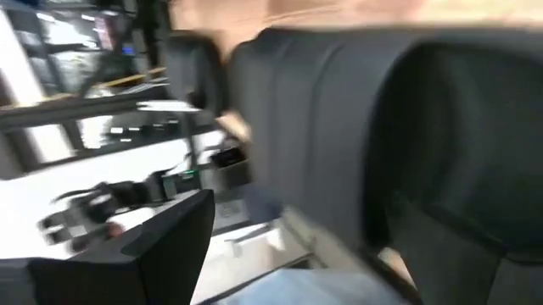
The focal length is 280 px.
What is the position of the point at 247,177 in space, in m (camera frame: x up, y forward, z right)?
(-0.028, 0.314, -0.033)

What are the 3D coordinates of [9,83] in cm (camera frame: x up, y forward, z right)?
(65.6, 257.7, -252.4)

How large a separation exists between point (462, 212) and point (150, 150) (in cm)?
361.9

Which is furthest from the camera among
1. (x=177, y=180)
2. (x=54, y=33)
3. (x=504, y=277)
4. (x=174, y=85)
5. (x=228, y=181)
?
(x=54, y=33)

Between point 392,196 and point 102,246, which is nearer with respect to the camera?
point 102,246

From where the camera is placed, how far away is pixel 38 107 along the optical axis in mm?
558

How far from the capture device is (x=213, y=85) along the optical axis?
1.133 feet

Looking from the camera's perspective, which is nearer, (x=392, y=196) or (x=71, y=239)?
(x=392, y=196)

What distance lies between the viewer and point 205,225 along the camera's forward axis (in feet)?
0.31

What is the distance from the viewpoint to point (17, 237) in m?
2.66

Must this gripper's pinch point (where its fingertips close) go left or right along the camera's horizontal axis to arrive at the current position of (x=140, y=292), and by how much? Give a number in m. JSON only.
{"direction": "left", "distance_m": 0.039}

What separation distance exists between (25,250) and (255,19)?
11.771 feet

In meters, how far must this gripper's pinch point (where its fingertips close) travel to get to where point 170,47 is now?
0.39

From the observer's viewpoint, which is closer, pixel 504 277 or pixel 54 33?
pixel 504 277

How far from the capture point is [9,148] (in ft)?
8.72

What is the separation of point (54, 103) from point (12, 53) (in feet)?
9.71

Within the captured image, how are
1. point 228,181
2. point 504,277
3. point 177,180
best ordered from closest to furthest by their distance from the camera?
point 504,277
point 228,181
point 177,180

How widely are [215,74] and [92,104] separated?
1.341ft

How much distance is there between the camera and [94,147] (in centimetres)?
313.7

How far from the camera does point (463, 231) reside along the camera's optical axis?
0.229 feet

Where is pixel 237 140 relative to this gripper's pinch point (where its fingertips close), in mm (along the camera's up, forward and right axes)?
(35, 259, -63)

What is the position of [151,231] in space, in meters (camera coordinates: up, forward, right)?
(-0.020, 0.069, -0.031)

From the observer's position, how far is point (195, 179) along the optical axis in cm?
75.5

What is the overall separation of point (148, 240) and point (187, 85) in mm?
352

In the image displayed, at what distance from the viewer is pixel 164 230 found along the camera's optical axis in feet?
0.23

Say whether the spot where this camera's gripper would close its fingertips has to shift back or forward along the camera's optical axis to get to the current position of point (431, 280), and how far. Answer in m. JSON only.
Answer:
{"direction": "back", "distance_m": 0.030}
